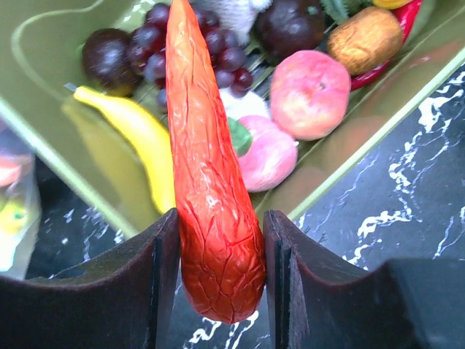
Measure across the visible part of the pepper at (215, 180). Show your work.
True span ≈ 12.9 cm
Edges: (203, 38), (228, 323)
Apparent span = √((228 - 203)² + (323 - 38)²) = 286 px
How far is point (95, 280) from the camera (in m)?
0.062
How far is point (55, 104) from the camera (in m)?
0.267
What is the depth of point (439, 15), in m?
0.296
